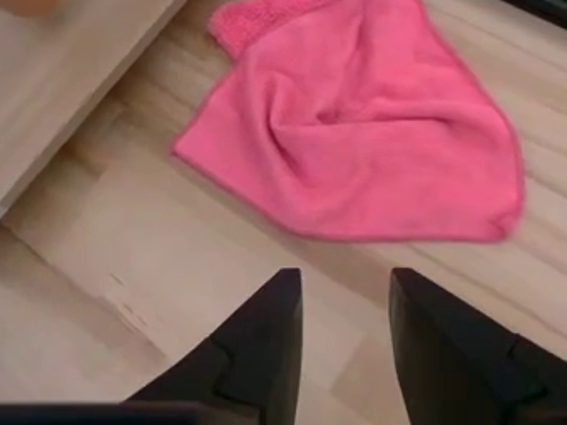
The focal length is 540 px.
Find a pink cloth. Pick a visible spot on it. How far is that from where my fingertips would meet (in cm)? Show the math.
Where the fingertips would meet: pixel (355, 290), depth ≈ 10.9 cm
Pink cloth: pixel (348, 131), depth ≈ 40.1 cm
Ahead = object depth - fingertip depth = 40.1 - 10.9 = 29.2 cm
Right of the fingertips ≈ 2.3 cm
Down from the fingertips ≈ -6.7 cm
Distance = √(ahead² + right² + down²) = √(29.2² + 2.3² + (-6.7)²) = 30.0 cm
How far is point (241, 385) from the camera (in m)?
0.061
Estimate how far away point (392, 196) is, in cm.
39.8
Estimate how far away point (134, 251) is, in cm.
41.3
